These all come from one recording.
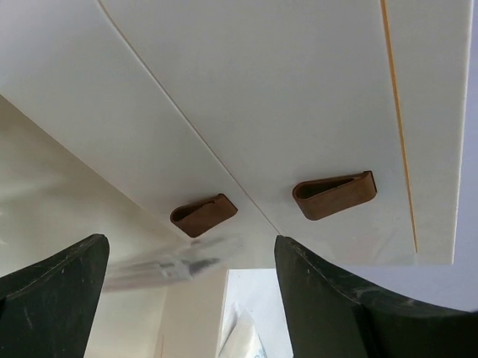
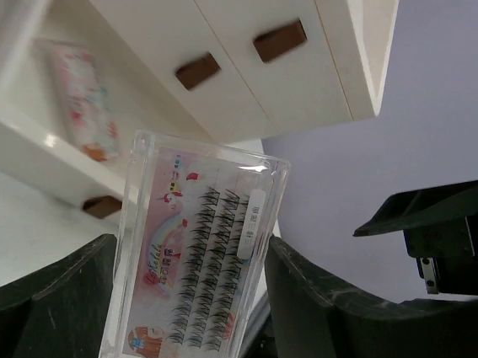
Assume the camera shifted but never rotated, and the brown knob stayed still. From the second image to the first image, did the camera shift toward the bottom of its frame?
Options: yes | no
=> no
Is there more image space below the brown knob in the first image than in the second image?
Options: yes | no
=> no
